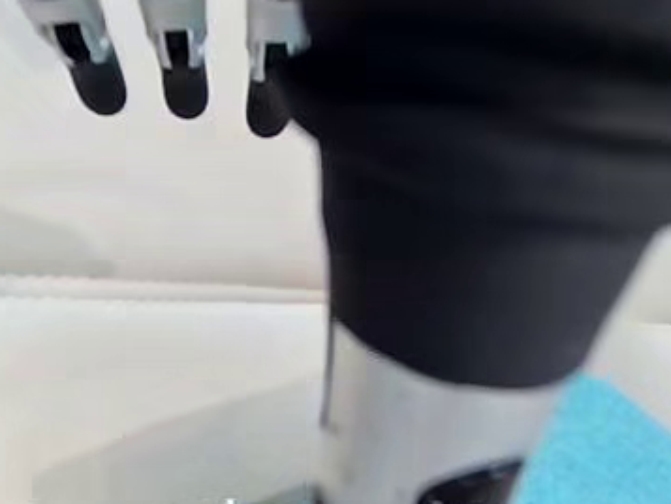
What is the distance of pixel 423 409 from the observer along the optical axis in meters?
0.064

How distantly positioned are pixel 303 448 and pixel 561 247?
21.0cm

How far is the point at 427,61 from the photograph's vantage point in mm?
46

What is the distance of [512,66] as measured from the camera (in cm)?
4.5

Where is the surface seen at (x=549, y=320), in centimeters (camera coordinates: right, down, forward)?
(2.0, 0.7, 5.8)

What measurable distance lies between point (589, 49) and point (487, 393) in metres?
0.034

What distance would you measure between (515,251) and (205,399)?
18.4 centimetres

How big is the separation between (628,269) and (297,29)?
0.079 metres

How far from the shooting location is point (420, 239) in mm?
54

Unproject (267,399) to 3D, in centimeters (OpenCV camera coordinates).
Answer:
(-2.9, 6.1, 23.4)

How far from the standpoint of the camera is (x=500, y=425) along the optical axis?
0.212ft

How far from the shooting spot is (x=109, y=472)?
18.5 centimetres

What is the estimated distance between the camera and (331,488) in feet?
0.260

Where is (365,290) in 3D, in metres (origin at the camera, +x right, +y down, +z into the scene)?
(0.003, 0.004, 0.062)

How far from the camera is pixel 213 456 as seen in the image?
0.212m

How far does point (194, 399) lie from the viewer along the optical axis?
210mm
